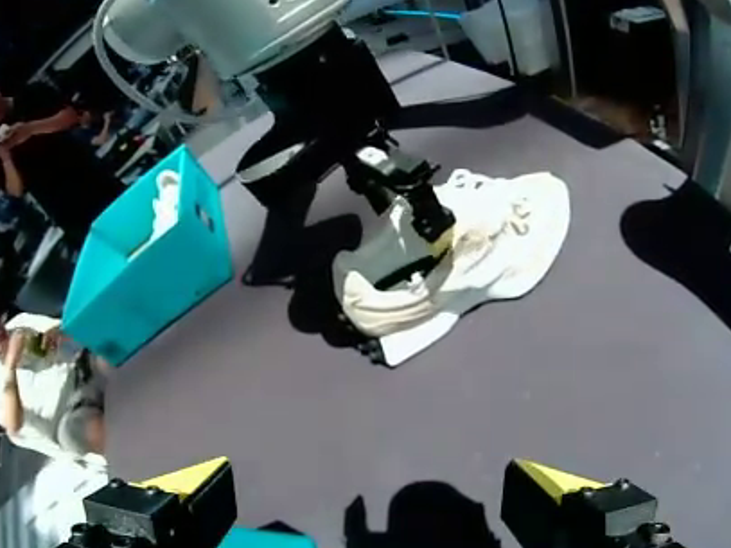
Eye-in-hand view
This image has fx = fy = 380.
The depth of the sneaker @ (485,241) is 33.5 cm.
The actual distance between the surface at (381,304) and the sneaker @ (485,241) is close to 11.1 cm.
In this image, the depth of the surface at (56,441) is roughly 97.7 cm.
